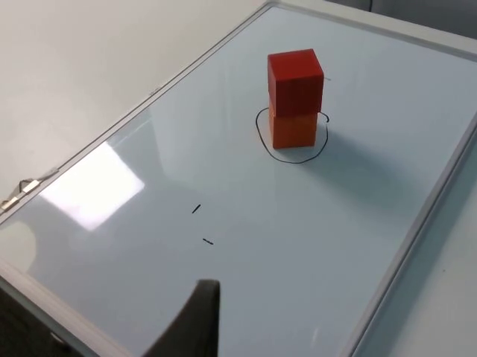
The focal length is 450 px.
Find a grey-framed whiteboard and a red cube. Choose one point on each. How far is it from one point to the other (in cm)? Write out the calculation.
Grey-framed whiteboard: at (305, 243), depth ≈ 45.0 cm
Red cube: at (295, 72), depth ≈ 46.4 cm
Gap across the image ≈ 17.4 cm
Depth gap = 46.4 - 45.0 = 1.4 cm
Straight-line distance = sqrt(gap across the image^2 + depth gap^2) = sqrt(17.4^2 + 1.4^2) = 17.5 cm
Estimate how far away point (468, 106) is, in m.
0.56
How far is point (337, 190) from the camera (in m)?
0.49
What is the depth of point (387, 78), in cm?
61.3
